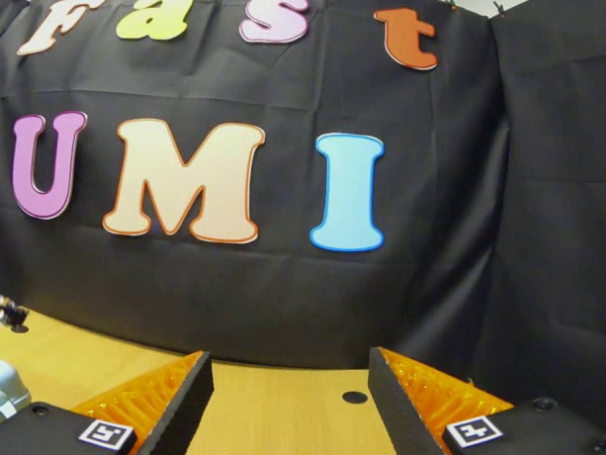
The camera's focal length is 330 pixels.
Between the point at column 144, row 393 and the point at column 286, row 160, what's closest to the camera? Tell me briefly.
The point at column 144, row 393 is in front.

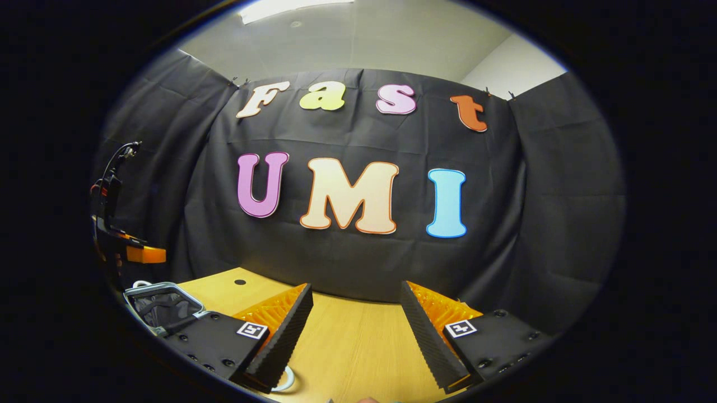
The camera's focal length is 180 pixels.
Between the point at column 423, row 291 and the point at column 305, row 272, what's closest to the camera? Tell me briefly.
The point at column 423, row 291 is in front.

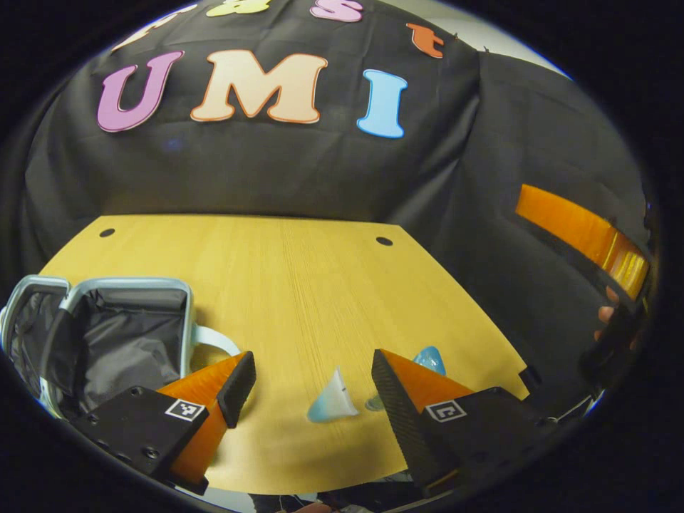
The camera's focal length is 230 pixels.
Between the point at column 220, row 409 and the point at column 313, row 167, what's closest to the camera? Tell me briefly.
The point at column 220, row 409 is in front.

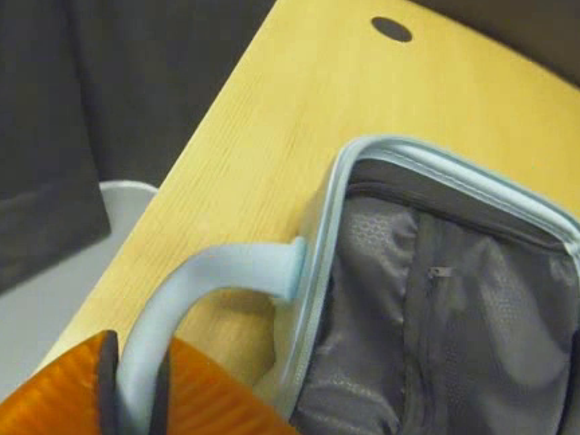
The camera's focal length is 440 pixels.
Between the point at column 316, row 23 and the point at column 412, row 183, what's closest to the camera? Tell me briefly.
The point at column 412, row 183 is in front.

